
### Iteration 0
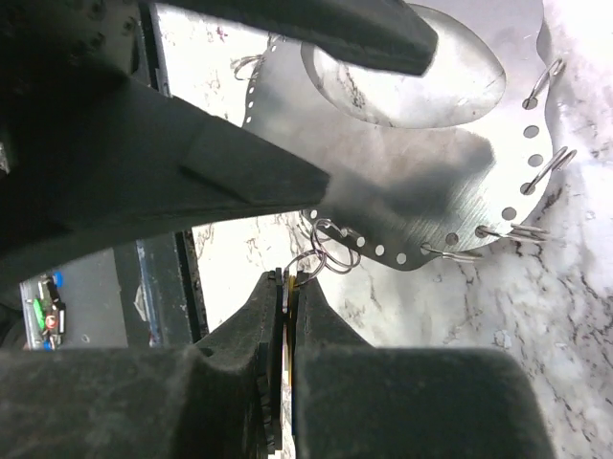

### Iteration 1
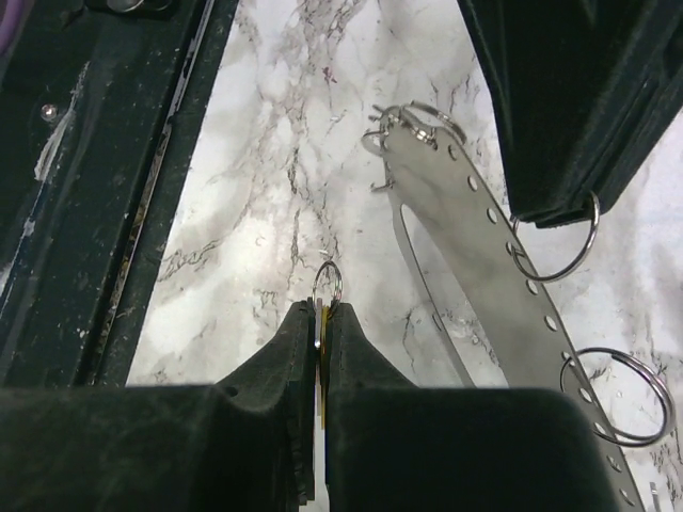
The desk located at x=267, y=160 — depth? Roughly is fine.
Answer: roughly 26 cm
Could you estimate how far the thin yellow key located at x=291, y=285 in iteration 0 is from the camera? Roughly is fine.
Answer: roughly 12 cm
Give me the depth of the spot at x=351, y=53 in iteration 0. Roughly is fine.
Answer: roughly 8 cm
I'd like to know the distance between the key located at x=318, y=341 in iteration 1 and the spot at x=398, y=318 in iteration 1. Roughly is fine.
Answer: roughly 11 cm
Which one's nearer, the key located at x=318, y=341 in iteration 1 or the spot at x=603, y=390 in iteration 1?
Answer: the key located at x=318, y=341 in iteration 1
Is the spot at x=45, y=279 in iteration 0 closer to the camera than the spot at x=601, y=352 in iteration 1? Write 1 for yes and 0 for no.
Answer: 0
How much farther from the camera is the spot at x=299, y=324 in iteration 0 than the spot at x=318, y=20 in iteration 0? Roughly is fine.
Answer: roughly 2 cm
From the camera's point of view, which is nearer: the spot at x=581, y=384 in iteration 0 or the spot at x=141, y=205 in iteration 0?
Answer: the spot at x=141, y=205 in iteration 0
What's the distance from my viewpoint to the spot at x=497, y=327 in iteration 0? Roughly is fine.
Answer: roughly 15 cm
